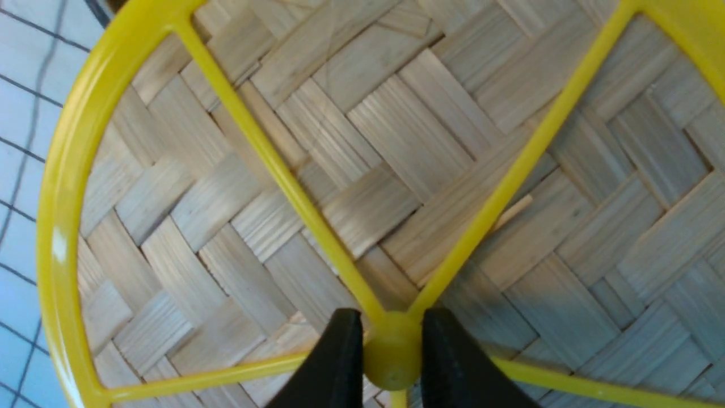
measured depth of the woven lid at (x=396, y=142) (inches) = 5.4
lens-to-point (x=96, y=194) distance (inches) = 6.2
point (x=60, y=179) distance from lens (inches) = 6.2
point (x=169, y=154) depth value (inches) = 6.0
point (x=428, y=40) z-depth (inches) = 5.4
lens-to-point (x=395, y=308) distance (inches) = 5.3
true distance point (x=199, y=147) to the woven lid at (x=396, y=142) (inches) = 2.2
point (x=569, y=235) range from camera (inches) = 5.2
